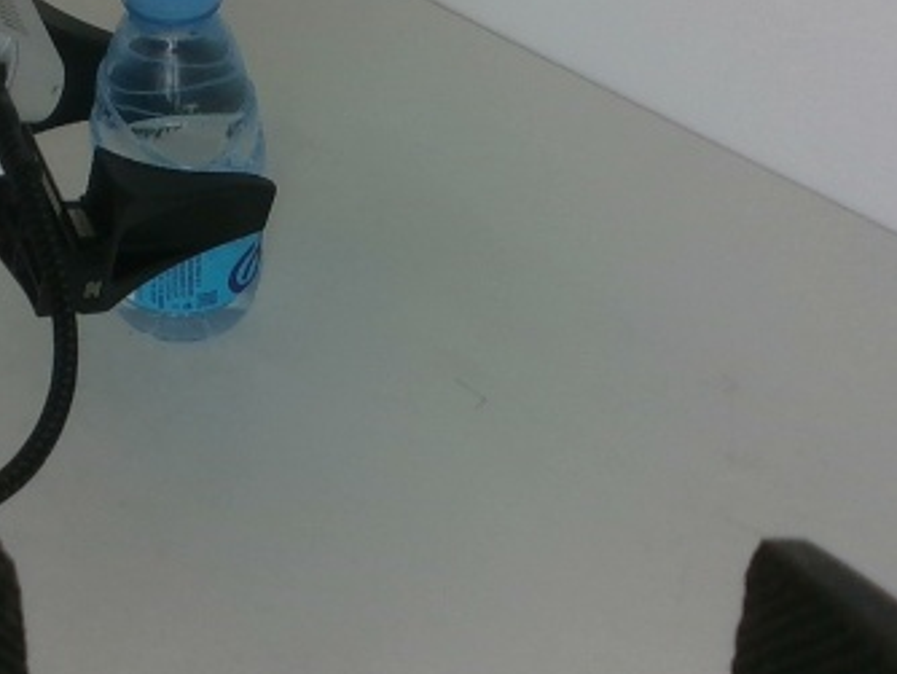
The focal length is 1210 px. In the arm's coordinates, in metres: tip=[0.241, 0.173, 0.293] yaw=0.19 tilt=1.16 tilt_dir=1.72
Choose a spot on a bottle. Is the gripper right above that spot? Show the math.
Bottle: at (175, 119)
Where the gripper would land: below the image
Error right in the image: about -0.046 m
Error up in the image: about 0.277 m
Image right, in the arm's axes = (cos(yaw), sin(yaw)) = (cos(0.19), sin(0.19)) = (0.982, 0.189)
Image up, in the arm's axes = (-sin(yaw), cos(yaw)) = (-0.189, 0.982)
Move = error right * image right + error up * image up = -0.046 * (0.982, 0.189) + 0.277 * (-0.189, 0.982) = (-0.098, 0.263) m
Target = tip + move = (0.241, 0.173) + (-0.098, 0.263) = (0.143, 0.436) m
Length of the move = sqrt((-0.098)^2 + 0.263^2) = 0.281 m
Lined up (within 0.02 m)? 0.281 >= 0.02, so no
